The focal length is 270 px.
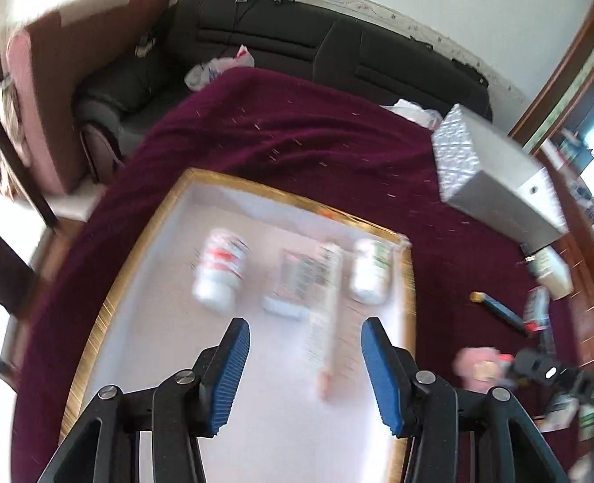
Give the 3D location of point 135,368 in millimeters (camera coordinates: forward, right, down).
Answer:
(167, -126, 96)

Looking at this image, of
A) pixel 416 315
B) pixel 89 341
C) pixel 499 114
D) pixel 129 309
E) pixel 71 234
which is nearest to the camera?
pixel 89 341

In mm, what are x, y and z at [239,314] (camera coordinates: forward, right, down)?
(217, -48, 60)

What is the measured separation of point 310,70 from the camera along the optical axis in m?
1.085

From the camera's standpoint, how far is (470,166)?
336mm

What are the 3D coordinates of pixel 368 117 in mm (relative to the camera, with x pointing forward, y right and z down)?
(482, 138, -245)

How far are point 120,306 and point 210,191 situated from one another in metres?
0.139

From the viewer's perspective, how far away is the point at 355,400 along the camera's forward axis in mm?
198

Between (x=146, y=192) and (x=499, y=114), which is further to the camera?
(x=499, y=114)

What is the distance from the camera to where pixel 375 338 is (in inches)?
3.63

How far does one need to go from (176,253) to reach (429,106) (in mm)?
1417

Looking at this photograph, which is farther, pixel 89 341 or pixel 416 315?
pixel 416 315

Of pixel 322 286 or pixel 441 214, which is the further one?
pixel 441 214

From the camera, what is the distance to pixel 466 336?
0.267m

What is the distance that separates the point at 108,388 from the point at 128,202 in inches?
8.68

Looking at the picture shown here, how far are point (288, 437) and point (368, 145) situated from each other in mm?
412

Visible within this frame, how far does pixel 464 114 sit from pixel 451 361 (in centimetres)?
42.9

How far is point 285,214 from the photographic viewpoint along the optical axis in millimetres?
265

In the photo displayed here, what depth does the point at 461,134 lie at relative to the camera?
0.368m

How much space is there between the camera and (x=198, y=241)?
24.4 centimetres

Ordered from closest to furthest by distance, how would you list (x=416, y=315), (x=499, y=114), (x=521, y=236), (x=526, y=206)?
(x=416, y=315), (x=526, y=206), (x=521, y=236), (x=499, y=114)

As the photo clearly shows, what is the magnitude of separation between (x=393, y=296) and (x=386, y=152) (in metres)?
0.267

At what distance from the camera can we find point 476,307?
0.296m
